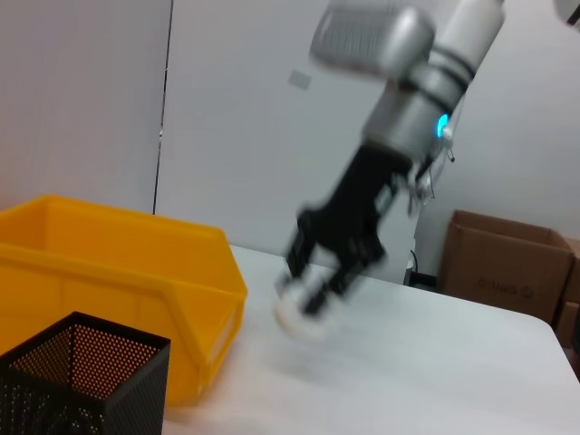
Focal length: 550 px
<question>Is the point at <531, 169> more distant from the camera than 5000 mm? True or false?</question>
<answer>false</answer>
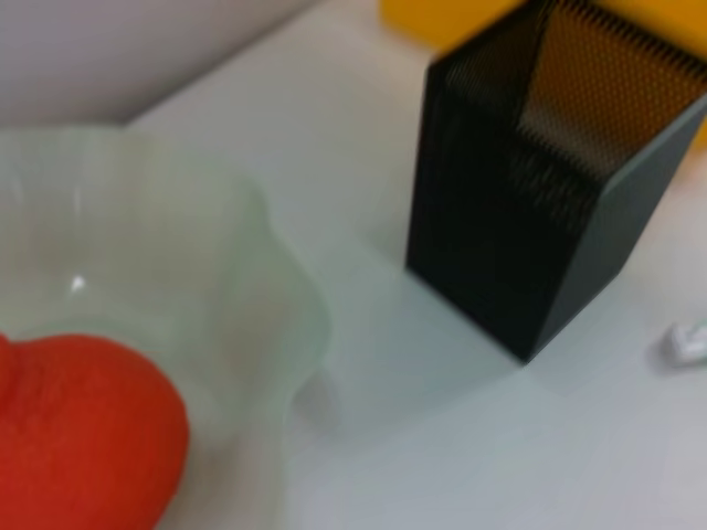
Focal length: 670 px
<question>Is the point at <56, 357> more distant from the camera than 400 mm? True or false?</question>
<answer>false</answer>
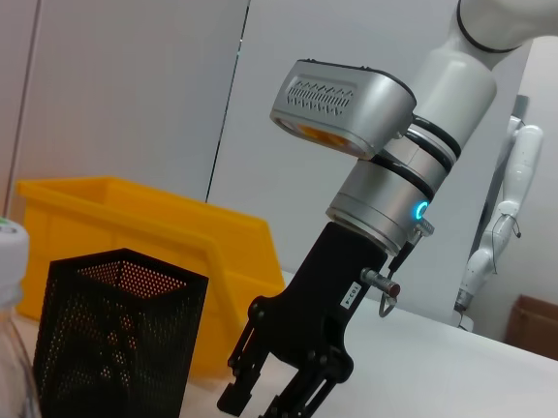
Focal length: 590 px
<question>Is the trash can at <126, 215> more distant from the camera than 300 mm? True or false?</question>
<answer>true</answer>
